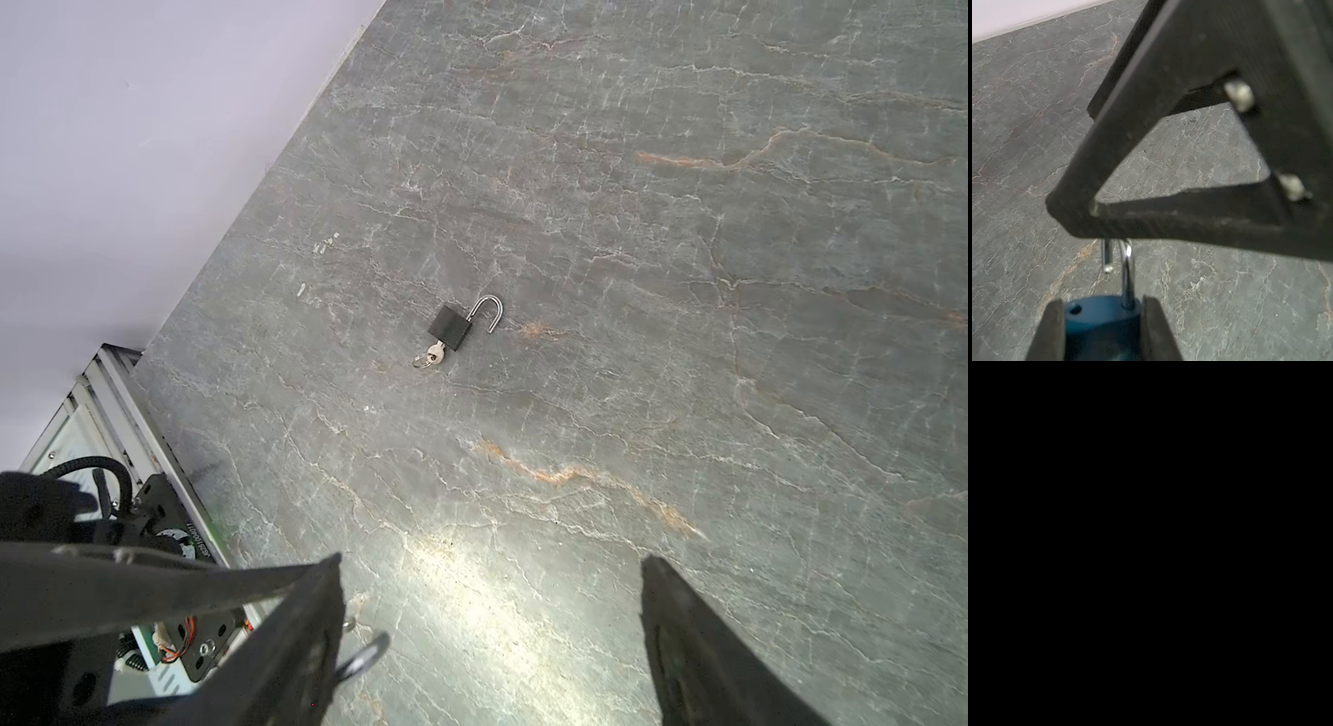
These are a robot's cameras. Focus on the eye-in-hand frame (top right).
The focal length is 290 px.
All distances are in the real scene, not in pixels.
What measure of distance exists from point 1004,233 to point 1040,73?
0.273m

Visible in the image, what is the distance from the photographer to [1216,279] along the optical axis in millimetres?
361

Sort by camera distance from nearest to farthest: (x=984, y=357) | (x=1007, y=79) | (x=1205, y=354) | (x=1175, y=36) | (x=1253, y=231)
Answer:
(x=1175, y=36)
(x=1253, y=231)
(x=984, y=357)
(x=1205, y=354)
(x=1007, y=79)

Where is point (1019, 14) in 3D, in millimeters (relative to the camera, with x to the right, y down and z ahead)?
(-265, -311, 526)

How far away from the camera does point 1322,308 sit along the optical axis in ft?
1.252

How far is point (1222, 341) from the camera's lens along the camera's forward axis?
0.329m

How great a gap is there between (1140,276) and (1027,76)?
1.125ft

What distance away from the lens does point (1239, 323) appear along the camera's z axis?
34.4 centimetres

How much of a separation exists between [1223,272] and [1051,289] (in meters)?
0.194

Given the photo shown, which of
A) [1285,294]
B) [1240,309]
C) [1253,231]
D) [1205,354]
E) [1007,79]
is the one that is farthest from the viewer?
[1007,79]

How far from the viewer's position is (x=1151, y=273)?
0.342 meters

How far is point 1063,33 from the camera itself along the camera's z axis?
53.7 cm

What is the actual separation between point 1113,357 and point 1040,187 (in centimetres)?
31.5

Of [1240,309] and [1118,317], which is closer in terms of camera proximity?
[1118,317]

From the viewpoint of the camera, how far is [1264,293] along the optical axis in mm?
370

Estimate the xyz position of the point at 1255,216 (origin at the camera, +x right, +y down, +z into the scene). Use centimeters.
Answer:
(2.3, 0.7, 7.5)

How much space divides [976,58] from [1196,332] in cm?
49.1

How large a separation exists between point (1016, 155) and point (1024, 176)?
0.115 feet

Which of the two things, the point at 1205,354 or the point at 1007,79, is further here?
the point at 1007,79

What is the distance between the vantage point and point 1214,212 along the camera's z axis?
7.9cm

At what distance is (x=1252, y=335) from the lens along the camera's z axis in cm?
34.1

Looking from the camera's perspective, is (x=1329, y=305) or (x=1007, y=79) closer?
(x=1329, y=305)

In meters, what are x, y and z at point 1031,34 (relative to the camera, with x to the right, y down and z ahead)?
(-0.229, -0.261, 0.512)
